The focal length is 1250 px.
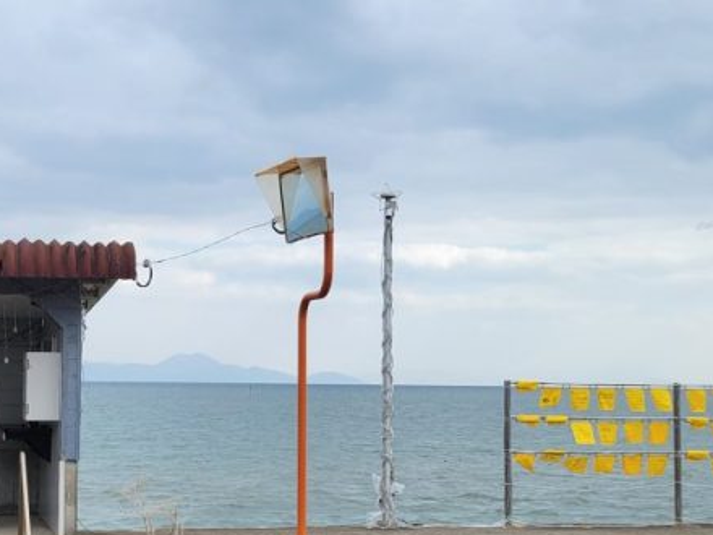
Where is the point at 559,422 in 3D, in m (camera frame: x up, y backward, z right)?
(-1.57, -12.95, 2.03)

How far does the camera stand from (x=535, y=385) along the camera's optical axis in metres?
13.0

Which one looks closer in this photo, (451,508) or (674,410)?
(674,410)

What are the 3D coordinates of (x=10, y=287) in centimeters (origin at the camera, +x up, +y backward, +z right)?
(-18, -1103, -313)

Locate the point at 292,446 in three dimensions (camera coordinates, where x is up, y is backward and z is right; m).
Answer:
(-9.93, -69.05, -3.57)

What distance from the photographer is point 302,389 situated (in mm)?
10960

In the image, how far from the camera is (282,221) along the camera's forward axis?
35.3 ft

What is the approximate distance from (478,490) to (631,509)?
24.2ft

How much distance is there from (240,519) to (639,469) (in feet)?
62.6

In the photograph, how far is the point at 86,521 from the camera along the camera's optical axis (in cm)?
2795

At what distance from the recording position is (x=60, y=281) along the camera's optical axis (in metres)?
11.0

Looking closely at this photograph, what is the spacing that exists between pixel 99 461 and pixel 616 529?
133ft

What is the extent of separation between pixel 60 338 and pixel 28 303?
871 millimetres

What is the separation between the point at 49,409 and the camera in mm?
11201

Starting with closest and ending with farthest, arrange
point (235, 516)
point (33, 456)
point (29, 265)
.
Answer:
1. point (29, 265)
2. point (33, 456)
3. point (235, 516)

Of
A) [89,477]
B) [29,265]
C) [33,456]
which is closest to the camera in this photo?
[29,265]

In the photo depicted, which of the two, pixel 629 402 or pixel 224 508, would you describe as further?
pixel 224 508

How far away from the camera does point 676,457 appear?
13.5 metres

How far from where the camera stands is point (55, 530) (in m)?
11.0

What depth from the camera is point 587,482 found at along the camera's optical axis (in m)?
41.2

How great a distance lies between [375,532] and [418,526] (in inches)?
33.5

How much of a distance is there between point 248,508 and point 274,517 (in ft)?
9.23
